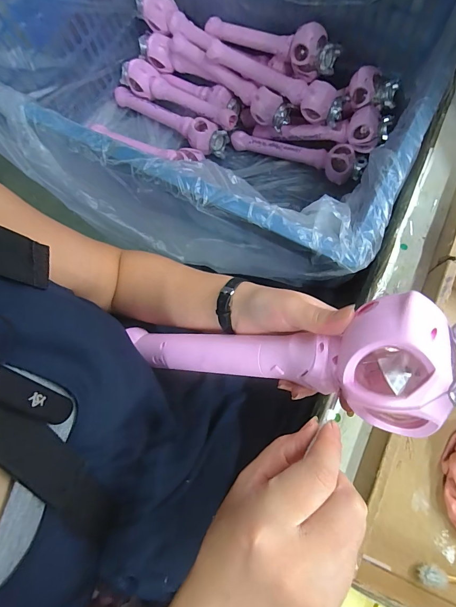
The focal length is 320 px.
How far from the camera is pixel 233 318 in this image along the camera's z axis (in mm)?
306

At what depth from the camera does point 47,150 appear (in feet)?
1.64

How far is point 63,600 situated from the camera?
0.24 m

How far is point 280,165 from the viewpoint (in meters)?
0.87

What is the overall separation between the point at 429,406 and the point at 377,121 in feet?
2.52

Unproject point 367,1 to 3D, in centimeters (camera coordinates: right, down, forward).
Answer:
(28.2, -60.5, 61.3)

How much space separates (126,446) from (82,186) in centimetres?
40.0

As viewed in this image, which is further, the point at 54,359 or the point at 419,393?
the point at 54,359

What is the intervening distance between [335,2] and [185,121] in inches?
17.08

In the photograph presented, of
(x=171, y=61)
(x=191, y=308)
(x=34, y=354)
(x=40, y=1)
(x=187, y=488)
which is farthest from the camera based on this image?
(x=171, y=61)

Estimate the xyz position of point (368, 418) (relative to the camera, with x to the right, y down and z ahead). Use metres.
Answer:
(0.103, 0.083, 0.220)

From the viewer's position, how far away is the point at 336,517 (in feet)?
0.50

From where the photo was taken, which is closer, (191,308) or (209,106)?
(191,308)

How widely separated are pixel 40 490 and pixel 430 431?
0.26 meters

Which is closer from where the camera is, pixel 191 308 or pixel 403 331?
pixel 403 331

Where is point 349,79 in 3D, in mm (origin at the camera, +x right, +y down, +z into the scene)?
(306, -554, 762)

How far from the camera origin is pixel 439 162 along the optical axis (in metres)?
0.43

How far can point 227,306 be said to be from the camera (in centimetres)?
29.9

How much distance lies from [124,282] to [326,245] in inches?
9.51

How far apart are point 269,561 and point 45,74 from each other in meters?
0.94

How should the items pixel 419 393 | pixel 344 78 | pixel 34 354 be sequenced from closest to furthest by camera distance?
pixel 419 393 < pixel 34 354 < pixel 344 78

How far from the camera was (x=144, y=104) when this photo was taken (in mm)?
930

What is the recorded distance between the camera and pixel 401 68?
687mm
